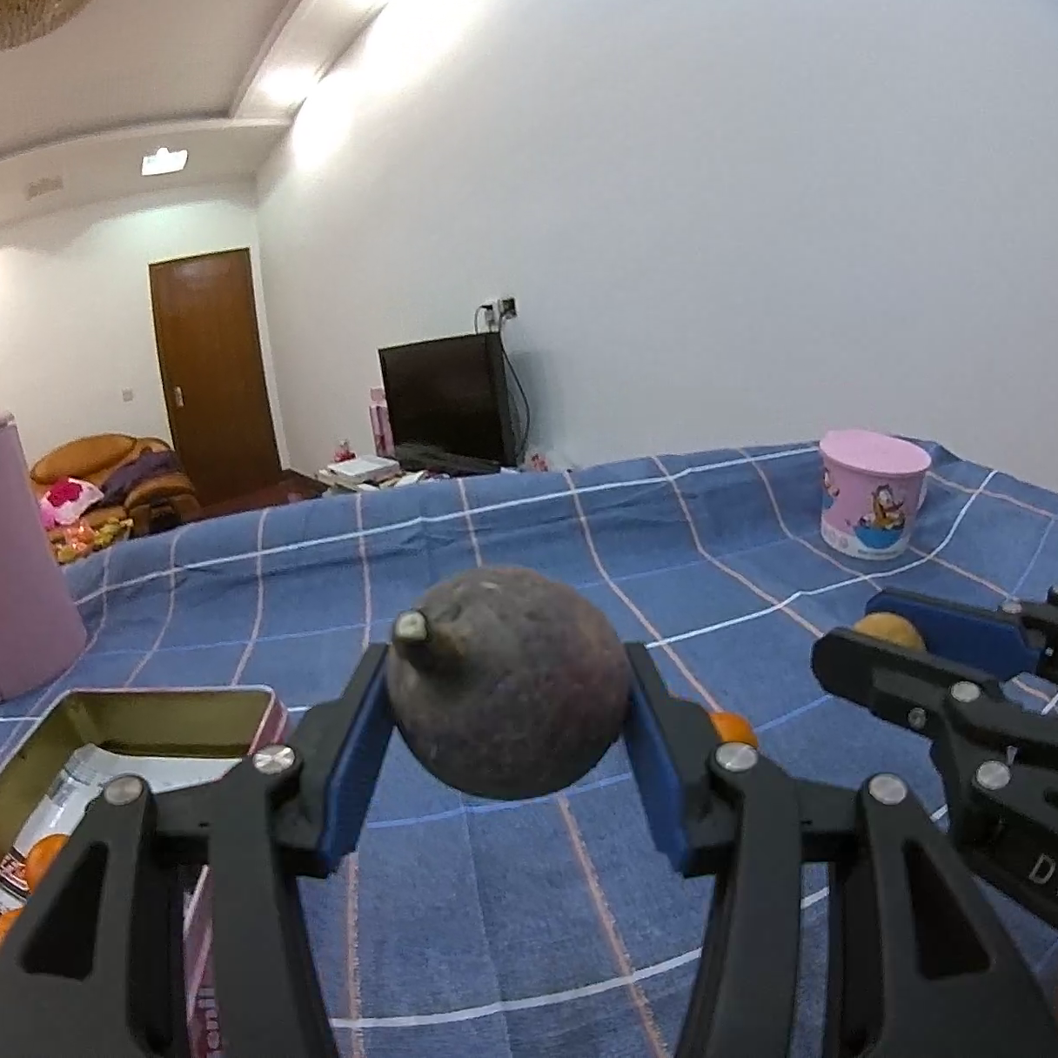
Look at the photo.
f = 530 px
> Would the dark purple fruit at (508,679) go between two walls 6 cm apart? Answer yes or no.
yes
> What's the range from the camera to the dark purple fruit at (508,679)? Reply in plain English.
The dark purple fruit at (508,679) sits about 8.6 cm away.
